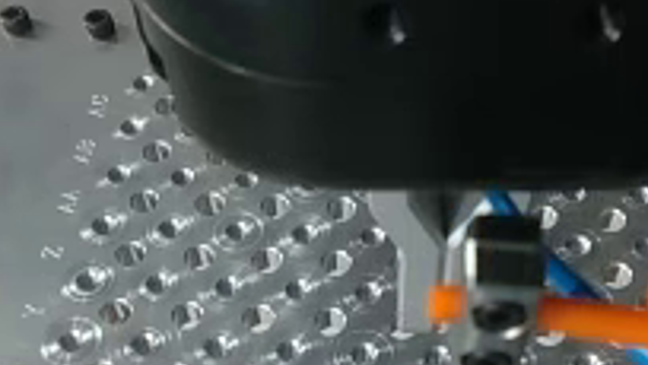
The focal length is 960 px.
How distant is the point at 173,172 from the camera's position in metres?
0.303

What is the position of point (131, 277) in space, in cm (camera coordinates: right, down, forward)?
(-5.5, 2.7, 27.8)

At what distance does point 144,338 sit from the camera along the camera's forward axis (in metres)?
0.265

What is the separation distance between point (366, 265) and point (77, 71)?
0.415 ft

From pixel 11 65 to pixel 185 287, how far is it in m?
0.114

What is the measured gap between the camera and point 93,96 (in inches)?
12.82

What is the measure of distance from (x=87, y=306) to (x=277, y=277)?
54 millimetres

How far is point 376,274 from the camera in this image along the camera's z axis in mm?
274

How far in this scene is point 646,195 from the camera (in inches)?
11.34

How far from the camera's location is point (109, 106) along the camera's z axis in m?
0.322

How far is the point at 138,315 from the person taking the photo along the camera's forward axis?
26.9 cm

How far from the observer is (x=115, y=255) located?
283mm

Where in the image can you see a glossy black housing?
[481,11]

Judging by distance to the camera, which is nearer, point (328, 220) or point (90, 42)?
point (328, 220)

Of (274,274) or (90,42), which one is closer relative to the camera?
(274,274)

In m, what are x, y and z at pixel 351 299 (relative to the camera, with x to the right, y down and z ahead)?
(0.008, 0.033, 0.268)

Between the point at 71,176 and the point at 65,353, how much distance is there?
2.52 inches
